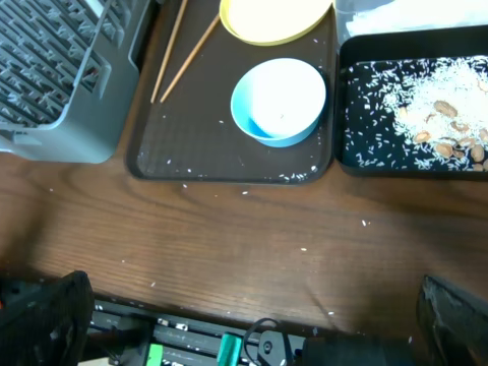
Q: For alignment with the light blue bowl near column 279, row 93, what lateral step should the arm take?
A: 3.7 centimetres to the right.
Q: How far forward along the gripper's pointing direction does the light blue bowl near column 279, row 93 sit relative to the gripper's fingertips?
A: 38.8 centimetres.
